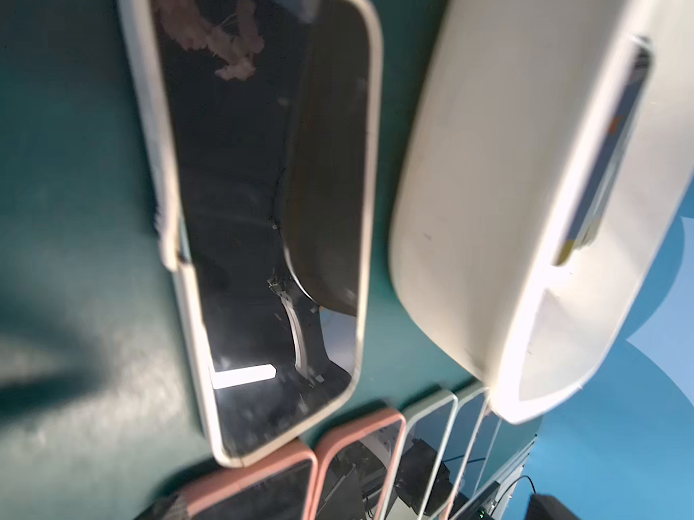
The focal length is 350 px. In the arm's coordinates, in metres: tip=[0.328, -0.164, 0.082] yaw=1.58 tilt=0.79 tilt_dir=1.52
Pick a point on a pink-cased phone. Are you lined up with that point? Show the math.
Pink-cased phone: at (214, 488)
Where the gripper would land if it went straight down: (247, 388)
Offset right in the picture ≈ -0.019 m
Offset up in the picture ≈ -0.039 m
Picture right, in the arm's axes = (cos(yaw), sin(yaw)) = (cos(1.58), sin(1.58)) = (-0.009, 1.000)
Picture up, in the arm's axes = (-sin(yaw), cos(yaw)) = (-1.000, -0.009)
Move = offset right × picture right + offset up × picture up = -0.019 × (-0.009, 1.000) + (-0.039) × (-1.000, -0.009) = (0.039, -0.019) m
Goal = tip + move = (0.328, -0.164) + (0.039, -0.019) = (0.367, -0.183) m
Length of the move = √(0.039² + (-0.019)²) = 0.043 m
Lined up (within 0.02 m)? 0.043 ≥ 0.02, so no
